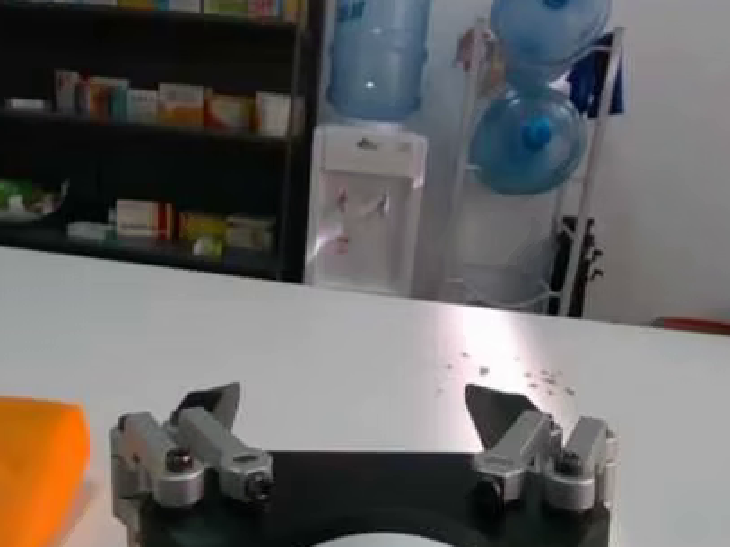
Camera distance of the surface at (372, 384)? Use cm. Close to 47.3 centimeters.
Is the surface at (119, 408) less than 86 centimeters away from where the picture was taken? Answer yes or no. yes
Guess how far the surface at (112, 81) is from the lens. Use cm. About 184.5 centimeters.
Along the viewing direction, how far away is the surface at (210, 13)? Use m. Roughly 1.598 meters from the viewpoint.
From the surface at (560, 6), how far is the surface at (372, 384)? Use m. 1.182 meters
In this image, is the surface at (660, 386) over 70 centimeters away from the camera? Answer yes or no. no
